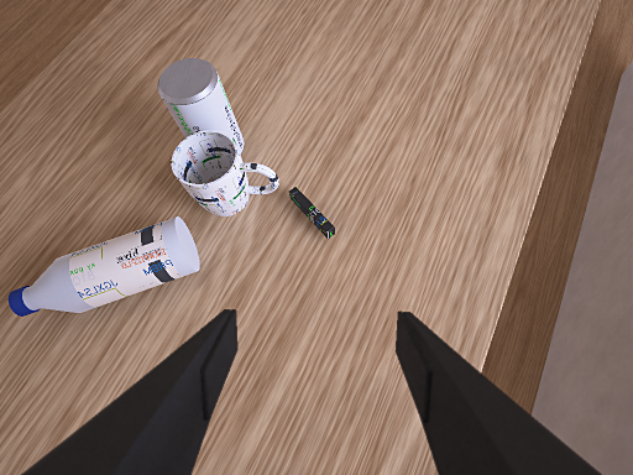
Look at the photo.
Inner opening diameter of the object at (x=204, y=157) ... 2.7 inches
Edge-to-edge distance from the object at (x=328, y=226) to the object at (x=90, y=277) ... 5.0 inches
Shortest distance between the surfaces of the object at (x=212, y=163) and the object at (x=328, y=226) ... 0.6 inches
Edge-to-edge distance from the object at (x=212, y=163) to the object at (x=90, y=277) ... 1.0 inches
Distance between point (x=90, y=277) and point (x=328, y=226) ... 9.9 inches
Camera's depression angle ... 65 degrees
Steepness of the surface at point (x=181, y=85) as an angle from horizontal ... 0 degrees
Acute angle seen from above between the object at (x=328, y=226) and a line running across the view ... 51 degrees
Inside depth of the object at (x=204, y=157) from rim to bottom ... 3.1 inches
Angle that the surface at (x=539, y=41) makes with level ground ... 0 degrees
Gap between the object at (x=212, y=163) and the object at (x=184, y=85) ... 0.3 inches
